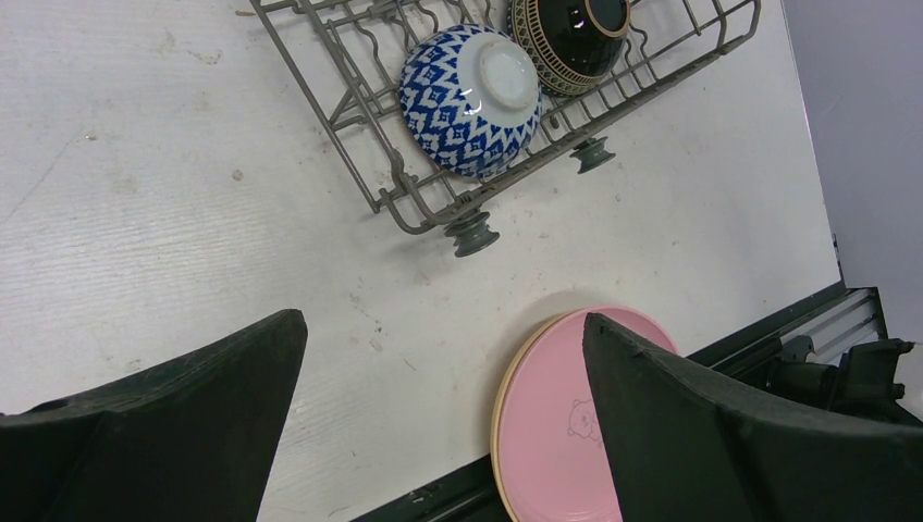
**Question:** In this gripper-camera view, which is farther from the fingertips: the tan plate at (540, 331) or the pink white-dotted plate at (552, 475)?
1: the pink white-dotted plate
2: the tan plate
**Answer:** 1

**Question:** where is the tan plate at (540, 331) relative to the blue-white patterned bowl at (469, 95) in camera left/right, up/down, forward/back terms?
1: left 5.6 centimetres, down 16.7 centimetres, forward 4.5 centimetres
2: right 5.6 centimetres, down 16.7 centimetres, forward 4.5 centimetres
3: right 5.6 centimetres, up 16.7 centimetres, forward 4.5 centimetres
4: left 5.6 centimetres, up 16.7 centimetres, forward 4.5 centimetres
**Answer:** 2

